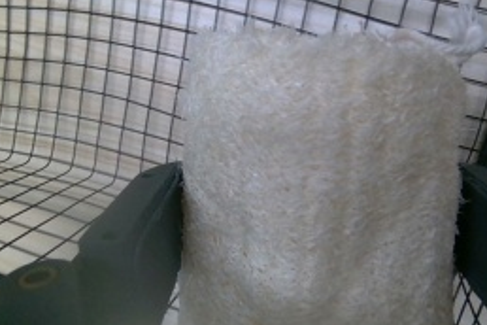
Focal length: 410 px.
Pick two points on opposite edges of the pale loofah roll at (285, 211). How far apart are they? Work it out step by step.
True size ≈ 5.6 cm
Endpoints: (185, 208), (453, 218)
Size in the image = sqrt((453 - 185)^2 + (218 - 208)^2) = 268 px
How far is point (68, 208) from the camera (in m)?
0.22
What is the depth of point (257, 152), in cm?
7.8
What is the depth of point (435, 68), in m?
0.08
